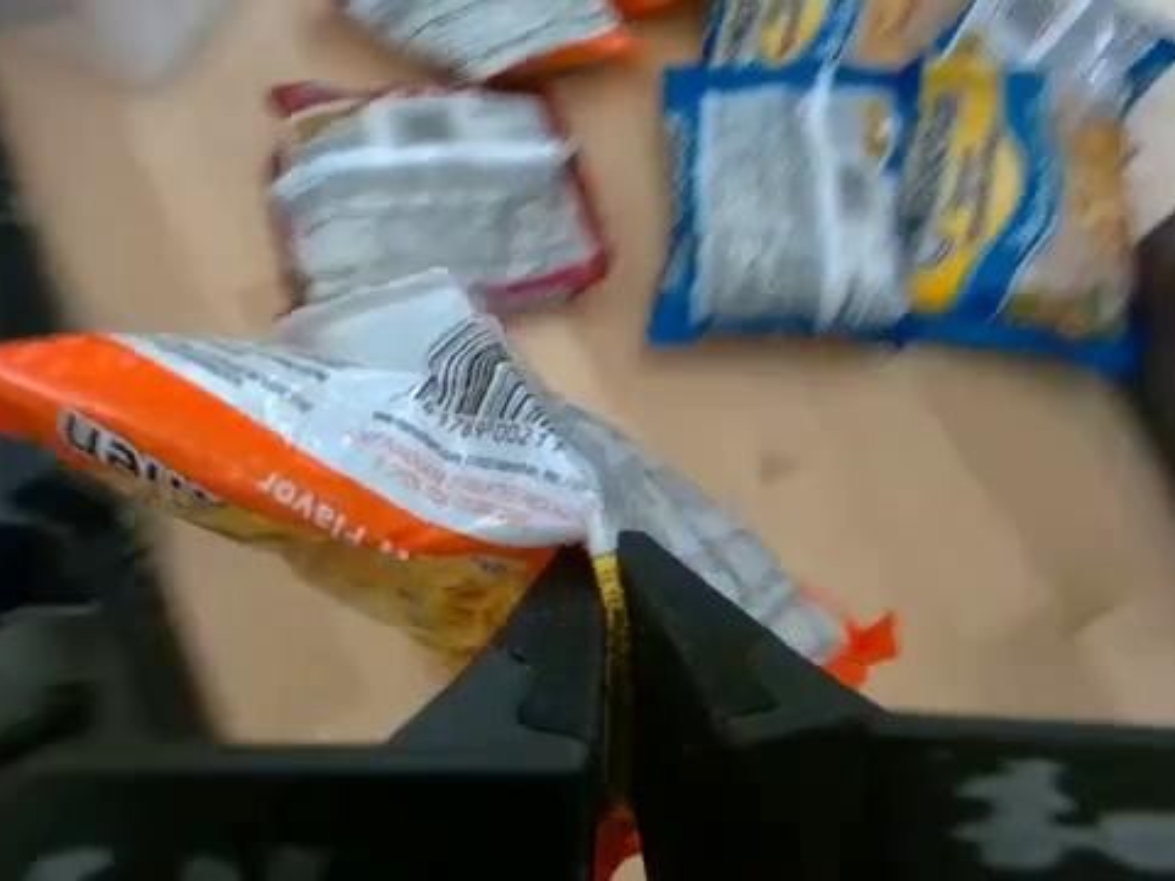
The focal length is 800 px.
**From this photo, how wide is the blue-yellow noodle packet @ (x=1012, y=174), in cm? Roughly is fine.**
Around 10 cm across.

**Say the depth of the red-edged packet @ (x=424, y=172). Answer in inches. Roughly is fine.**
The depth is 13 in.

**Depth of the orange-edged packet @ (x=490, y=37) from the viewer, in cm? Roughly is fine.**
Around 36 cm.

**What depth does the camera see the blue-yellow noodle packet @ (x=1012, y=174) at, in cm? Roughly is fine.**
It's roughly 36 cm from the lens.

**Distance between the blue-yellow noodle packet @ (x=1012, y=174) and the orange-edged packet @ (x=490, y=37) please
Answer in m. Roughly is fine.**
approx 0.24 m

